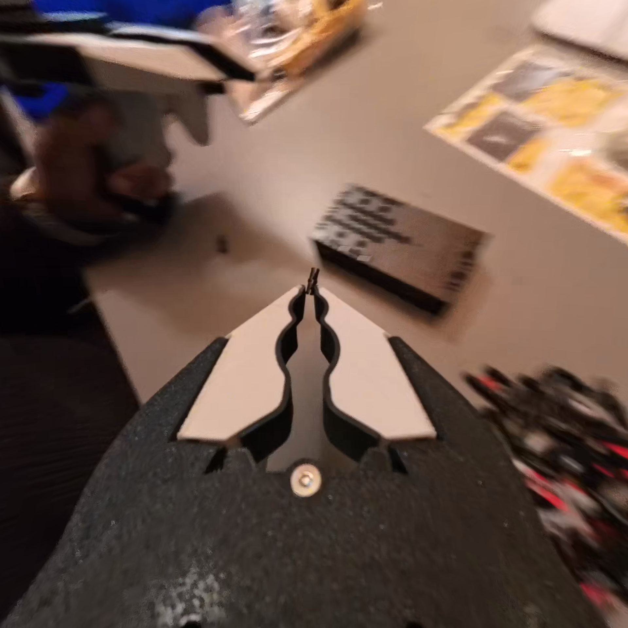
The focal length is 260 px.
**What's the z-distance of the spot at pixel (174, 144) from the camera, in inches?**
I'd estimate 11.6 inches.

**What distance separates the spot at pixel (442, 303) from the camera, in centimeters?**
About 16.2 centimeters.

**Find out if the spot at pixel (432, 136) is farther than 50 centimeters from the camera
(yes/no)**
No.

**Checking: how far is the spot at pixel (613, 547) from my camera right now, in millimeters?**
It's about 124 millimeters away.

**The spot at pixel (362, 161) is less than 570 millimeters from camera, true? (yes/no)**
Yes.

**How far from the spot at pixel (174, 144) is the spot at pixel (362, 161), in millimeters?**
roughly 214 millimeters

